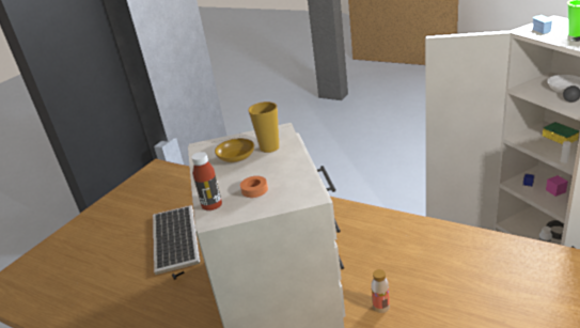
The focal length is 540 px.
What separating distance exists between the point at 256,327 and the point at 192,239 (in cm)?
51.1

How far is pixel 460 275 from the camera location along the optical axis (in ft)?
4.605

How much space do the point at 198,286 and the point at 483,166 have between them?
48.05 inches

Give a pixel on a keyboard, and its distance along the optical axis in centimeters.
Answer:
(174,240), 168.0 centimeters

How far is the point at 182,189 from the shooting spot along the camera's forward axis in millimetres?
1961

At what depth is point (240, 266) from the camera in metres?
1.139

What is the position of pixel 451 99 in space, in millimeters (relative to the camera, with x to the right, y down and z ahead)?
(592, -235, 1984)

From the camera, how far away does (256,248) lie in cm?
112.4

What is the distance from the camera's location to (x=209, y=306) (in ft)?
4.710

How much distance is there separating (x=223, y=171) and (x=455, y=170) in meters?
1.184

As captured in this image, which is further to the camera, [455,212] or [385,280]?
[455,212]

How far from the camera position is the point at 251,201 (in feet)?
3.769

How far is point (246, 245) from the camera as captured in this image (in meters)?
1.115

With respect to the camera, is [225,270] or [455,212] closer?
[225,270]

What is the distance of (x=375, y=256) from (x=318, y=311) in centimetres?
32.5

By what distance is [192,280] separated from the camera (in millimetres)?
1533

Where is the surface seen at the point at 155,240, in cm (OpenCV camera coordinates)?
(-41.8, 23.9, 169.4)

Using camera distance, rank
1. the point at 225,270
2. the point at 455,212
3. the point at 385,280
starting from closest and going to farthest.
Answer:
the point at 225,270 → the point at 385,280 → the point at 455,212

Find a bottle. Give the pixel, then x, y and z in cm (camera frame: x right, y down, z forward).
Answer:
[380, 292], at (21.9, 30.9, 129.4)
